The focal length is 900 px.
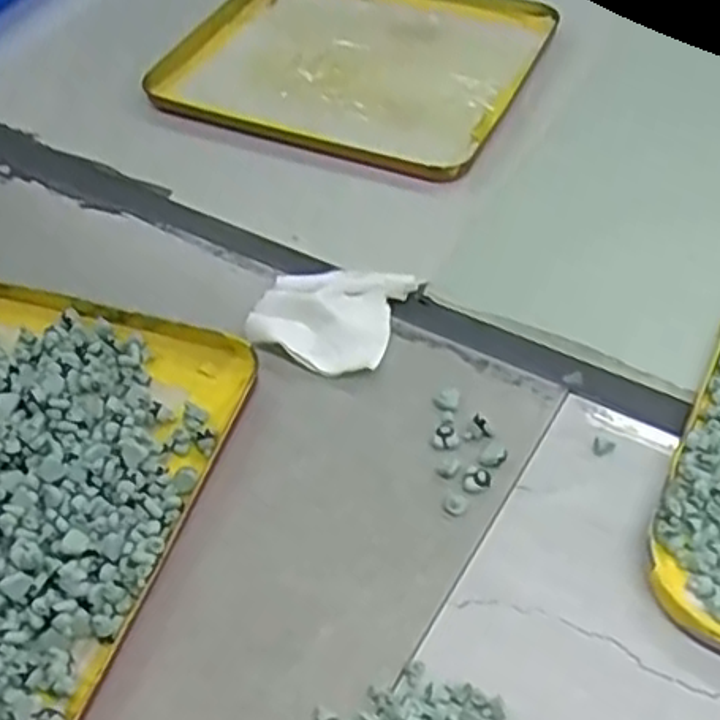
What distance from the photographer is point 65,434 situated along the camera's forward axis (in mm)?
430

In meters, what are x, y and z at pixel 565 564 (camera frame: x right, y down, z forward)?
(0.088, 0.087, 0.388)

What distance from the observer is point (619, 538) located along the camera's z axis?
394 millimetres

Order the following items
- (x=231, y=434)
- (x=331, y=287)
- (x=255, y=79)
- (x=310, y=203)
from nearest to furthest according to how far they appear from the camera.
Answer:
(x=231, y=434) < (x=331, y=287) < (x=310, y=203) < (x=255, y=79)

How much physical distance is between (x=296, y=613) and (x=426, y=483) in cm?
8.4

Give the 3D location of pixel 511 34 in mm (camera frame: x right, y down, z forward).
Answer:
(109, -233, 642)

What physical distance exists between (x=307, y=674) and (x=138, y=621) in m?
0.075

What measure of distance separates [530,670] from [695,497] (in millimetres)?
105

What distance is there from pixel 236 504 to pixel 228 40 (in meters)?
0.397

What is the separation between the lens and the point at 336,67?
2.098 feet

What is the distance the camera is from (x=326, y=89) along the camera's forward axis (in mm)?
624

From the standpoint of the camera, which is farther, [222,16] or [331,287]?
[222,16]

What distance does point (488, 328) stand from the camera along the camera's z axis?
0.480 metres

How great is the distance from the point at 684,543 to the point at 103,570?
24.6 cm

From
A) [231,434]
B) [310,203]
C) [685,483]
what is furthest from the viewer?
[310,203]

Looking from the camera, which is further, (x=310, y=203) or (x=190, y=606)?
(x=310, y=203)

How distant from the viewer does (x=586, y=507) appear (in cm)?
40.5

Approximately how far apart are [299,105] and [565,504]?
34.3 cm

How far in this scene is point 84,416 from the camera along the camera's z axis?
0.439m

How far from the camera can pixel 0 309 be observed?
495 mm

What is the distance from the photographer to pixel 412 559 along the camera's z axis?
394 mm

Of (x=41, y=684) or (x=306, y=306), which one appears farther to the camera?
(x=306, y=306)

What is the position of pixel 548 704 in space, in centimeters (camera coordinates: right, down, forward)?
(7.3, 13.3, 35.2)
